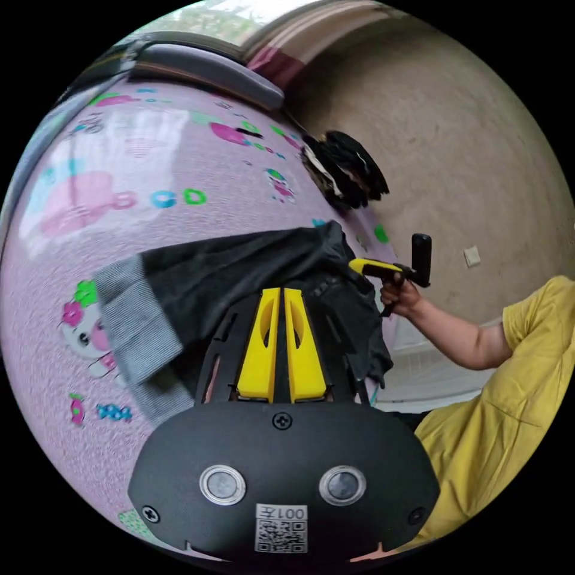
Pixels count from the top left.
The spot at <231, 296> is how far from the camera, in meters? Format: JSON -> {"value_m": 0.210}
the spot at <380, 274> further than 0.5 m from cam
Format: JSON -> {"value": false}
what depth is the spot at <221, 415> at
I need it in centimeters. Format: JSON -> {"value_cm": 4.6}
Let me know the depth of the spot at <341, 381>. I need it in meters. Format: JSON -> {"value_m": 0.065}
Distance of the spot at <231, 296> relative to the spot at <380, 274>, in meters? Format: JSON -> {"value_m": 0.275}
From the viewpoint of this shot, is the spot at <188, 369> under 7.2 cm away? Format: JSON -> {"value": false}
